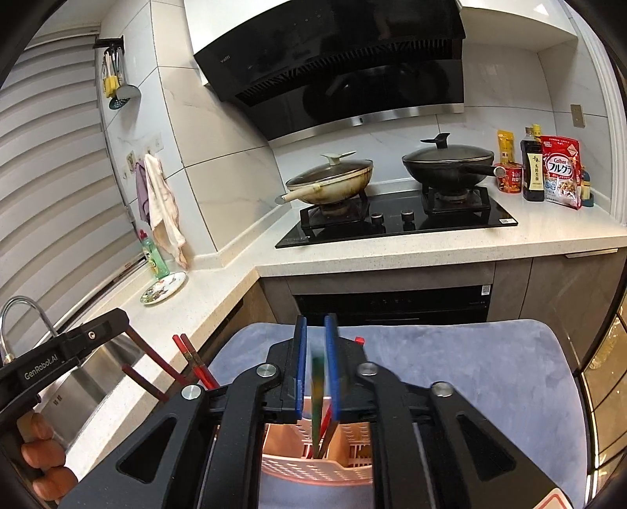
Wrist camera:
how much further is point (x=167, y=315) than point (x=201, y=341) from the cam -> It's 8.6cm farther away.
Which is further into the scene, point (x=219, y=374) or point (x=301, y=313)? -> Point (x=301, y=313) is further.
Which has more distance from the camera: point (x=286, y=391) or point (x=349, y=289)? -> That would be point (x=349, y=289).
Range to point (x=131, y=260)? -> 84.3cm from the camera.
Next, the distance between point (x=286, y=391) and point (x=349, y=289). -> ~60.1cm
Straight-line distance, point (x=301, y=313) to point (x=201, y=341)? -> They're about 35.9cm apart.
